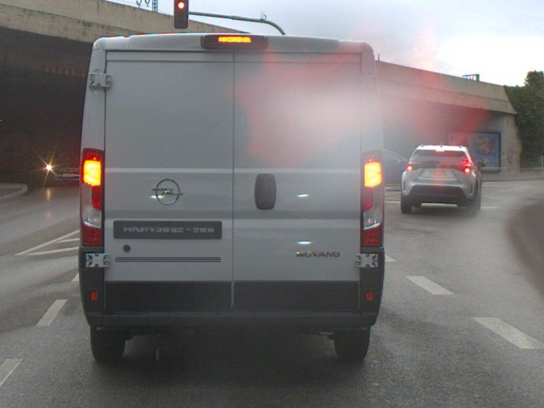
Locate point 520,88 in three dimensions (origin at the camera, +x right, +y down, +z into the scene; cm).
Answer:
(1764, -784, 7270)

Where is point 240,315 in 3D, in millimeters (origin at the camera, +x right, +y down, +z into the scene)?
(-203, 683, 6642)

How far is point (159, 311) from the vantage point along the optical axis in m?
6.61

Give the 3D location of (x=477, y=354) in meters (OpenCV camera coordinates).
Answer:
(1.55, 1.08, 7.83)

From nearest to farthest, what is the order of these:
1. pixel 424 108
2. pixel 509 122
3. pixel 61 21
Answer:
pixel 61 21
pixel 424 108
pixel 509 122

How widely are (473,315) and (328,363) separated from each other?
3332 millimetres

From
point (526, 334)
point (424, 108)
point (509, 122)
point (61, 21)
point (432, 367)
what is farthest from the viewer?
point (509, 122)

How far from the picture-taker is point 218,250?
6658mm

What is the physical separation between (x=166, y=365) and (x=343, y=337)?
1.15m

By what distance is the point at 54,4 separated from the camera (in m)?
38.5

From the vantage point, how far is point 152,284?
6621 mm

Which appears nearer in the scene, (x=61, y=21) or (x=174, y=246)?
(x=174, y=246)

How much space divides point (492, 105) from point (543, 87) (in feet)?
23.5

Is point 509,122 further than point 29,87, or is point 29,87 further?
point 509,122

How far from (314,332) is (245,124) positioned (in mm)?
1372

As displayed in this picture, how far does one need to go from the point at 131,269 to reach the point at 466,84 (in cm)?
6167

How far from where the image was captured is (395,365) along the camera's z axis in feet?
21.9

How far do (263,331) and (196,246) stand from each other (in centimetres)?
69

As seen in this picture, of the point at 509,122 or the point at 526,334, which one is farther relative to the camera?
the point at 509,122

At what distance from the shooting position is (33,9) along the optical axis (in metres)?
37.7

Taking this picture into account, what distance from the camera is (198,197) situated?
6.66 m

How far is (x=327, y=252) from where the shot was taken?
6.69 meters

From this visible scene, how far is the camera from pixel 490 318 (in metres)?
9.49
